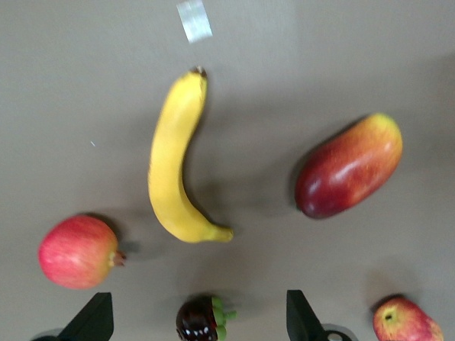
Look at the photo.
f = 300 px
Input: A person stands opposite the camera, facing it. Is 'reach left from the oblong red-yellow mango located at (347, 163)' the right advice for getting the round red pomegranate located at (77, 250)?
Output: no
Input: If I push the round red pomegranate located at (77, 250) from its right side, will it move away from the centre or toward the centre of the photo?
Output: away from the centre
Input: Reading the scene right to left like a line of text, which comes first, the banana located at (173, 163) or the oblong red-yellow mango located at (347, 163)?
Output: the oblong red-yellow mango
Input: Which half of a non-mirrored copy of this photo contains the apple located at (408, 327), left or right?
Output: right
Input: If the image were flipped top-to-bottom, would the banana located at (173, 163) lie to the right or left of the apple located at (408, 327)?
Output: left
